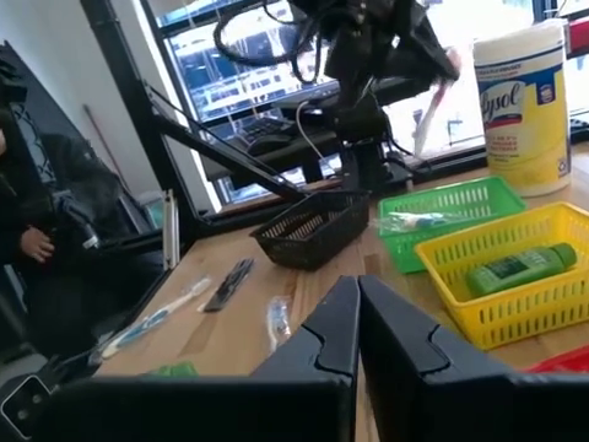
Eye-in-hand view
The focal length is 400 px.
Question: I need to know: is the surface at (446, 75) nearer the camera than the surface at (313, 319) is?
Answer: No.

Question: How far is the surface at (61, 23) beyond the surface at (190, 351) as seen from the camera? Answer in a sentence.
Answer: The depth of the surface at (61, 23) exceeds that of the surface at (190, 351) by 2.414 m.

Question: The surface at (360, 286) from the surface at (313, 319), distance? Answer in a sentence.
Answer: The surface at (360, 286) and the surface at (313, 319) sit about 0.022 m from each other.

Question: Compare the depth of the surface at (242, 287) and the surface at (360, 286). Which is farther? Answer in a sentence.
Answer: Ranking the surface at (242, 287) and the surface at (360, 286) by depth, the farther comes out as the surface at (242, 287).

Question: Find the distance between the surface at (196, 243) and the camera. Answer in a sentence.
Answer: Along the camera's viewing axis, the surface at (196, 243) is 0.749 m out.

Question: How far would I have to move to get from the surface at (190, 351) to the surface at (242, 287) in a straight line? Answer in a sentence.
Answer: Going straight from the surface at (190, 351) to the surface at (242, 287) covers 0.119 m.

Question: What's the length of the vector from the surface at (196, 243) to the surface at (446, 75)? Answer in a sentence.
Answer: The actual distance between the surface at (196, 243) and the surface at (446, 75) is close to 0.522 m.

